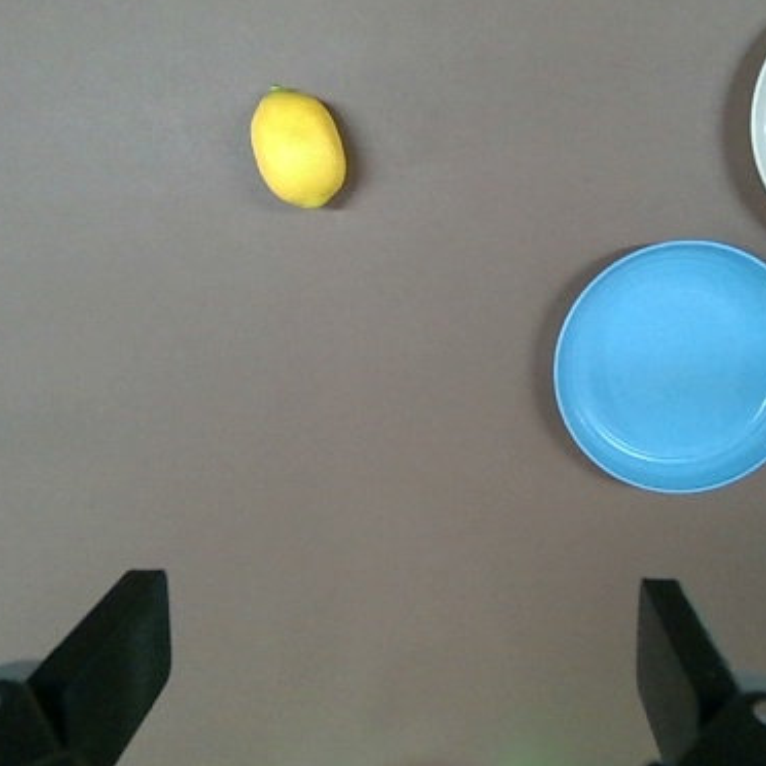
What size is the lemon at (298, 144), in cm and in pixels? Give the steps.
Physical size ~ 8.0 cm
Endpoints: (298, 91), (298, 204)
Size in the image = 204 - 91 = 113 px
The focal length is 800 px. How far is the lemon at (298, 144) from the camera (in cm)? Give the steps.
Depth = focal length * physical size / size in the image = 800 * 8.0 / 113 = 56.6 cm
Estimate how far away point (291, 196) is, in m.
0.571
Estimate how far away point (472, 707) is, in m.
0.691
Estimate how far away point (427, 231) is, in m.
0.618
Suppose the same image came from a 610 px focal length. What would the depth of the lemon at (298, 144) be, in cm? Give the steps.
Depth = focal length * physical size / size in the image = 610 * 8.0 / 113 = 43.2 cm
